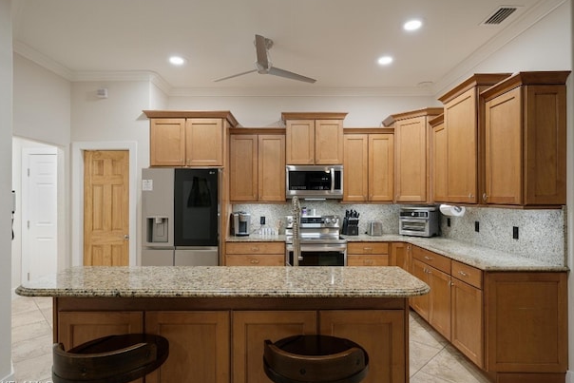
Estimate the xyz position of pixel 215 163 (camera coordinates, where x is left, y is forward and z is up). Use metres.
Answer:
(0.90, 3.91, 0.35)

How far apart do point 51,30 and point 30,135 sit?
1147 millimetres

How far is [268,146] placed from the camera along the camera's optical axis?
14.2ft

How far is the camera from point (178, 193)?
368cm

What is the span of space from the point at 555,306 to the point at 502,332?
0.43 metres

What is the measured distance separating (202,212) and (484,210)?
3.12m

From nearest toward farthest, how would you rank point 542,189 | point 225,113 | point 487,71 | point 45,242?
point 542,189 < point 487,71 < point 225,113 < point 45,242

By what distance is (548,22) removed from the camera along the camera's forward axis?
2488 mm

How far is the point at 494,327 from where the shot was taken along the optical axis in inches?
91.5

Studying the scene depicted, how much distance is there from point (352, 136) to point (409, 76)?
1057mm

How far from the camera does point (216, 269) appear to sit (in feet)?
6.69

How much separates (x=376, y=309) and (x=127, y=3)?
298 cm

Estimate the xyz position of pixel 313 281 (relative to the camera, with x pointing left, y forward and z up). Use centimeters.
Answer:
(-14, 168, -49)

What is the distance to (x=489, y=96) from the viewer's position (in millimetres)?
2642

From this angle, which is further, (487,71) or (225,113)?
(225,113)

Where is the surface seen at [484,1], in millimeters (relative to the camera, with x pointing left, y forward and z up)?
(-1610, 2512, 1550)

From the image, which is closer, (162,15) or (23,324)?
(162,15)

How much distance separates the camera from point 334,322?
1636 mm

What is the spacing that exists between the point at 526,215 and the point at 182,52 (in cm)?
375

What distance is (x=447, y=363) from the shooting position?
270 centimetres

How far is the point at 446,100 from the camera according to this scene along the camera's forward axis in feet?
10.6

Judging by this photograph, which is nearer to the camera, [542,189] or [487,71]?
[542,189]

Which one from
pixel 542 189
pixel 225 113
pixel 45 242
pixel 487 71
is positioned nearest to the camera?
pixel 542 189
